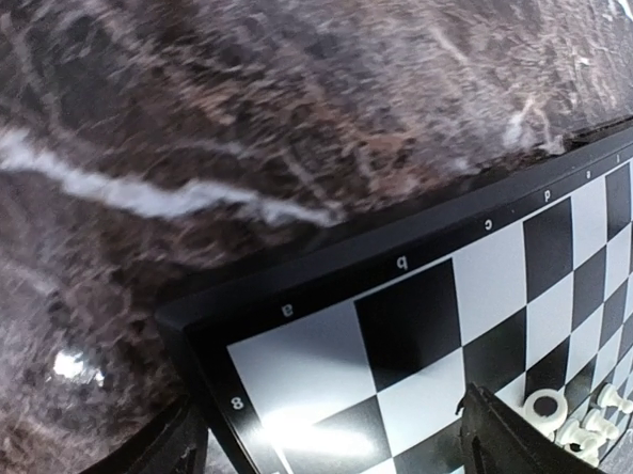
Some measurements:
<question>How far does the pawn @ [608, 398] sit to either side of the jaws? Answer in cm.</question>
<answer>17.3cm right</answer>
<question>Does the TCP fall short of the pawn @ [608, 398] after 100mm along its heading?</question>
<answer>No</answer>
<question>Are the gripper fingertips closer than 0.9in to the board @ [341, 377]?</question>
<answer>Yes</answer>
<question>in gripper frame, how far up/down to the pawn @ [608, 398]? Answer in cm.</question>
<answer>8.0cm down</answer>
